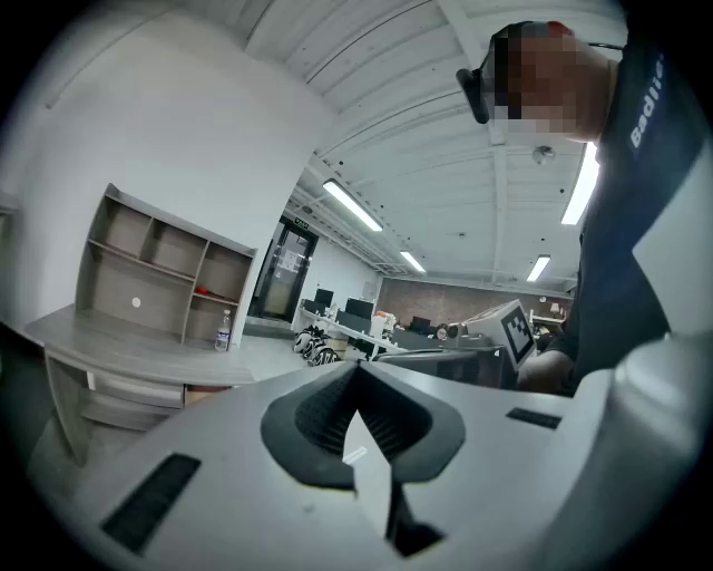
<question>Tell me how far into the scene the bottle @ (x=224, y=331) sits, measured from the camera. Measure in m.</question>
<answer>about 0.73 m</answer>
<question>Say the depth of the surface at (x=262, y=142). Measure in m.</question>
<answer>about 0.81 m</answer>
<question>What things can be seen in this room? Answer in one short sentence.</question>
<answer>There is a desk with shelves, a plastic bottle, a person in a dark top and cap, computer monitors on desks, a dark door, ceiling lights and a box with a black-and-white marker.</answer>
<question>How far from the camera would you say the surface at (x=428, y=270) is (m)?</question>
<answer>about 4.68 m</answer>
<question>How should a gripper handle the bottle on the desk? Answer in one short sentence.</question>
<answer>Grip it gently around the middle and keep it upright so the plastic isn't crushed.</answer>
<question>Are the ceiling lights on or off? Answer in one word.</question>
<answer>On</answer>
